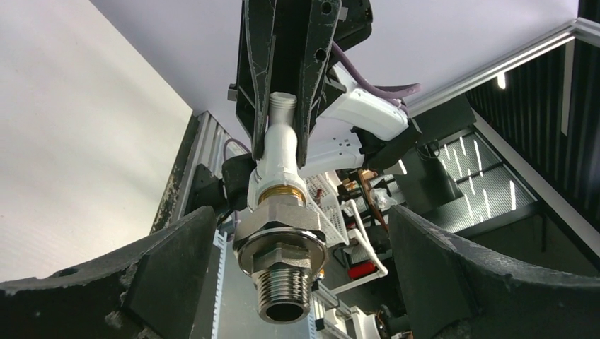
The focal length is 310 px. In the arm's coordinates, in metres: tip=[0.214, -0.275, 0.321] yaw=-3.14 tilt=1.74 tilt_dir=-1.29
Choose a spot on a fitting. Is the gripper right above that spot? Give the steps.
Fitting: pixel (283, 261)
Spot straight below the gripper: (300, 208)
Error right in the image: about -0.009 m
Error up in the image: about -0.038 m
Image right, in the arm's axes = (cos(yaw), sin(yaw)) = (cos(-3.14), sin(-3.14)) = (-1.000, -0.002)
Image up, in the arm's axes = (-sin(yaw), cos(yaw)) = (0.002, -1.000)
Move = error right * image right + error up * image up = -0.009 * (-1.000, -0.002) + (-0.038) * (0.002, -1.000) = (0.009, 0.038) m
Goal = tip + move = (0.214, -0.275) + (0.009, 0.038) = (0.223, -0.237) m
Distance to move = sqrt(0.009^2 + 0.038^2) = 0.039 m
Lined up (within 0.02 m)? 0.039 >= 0.02, so no
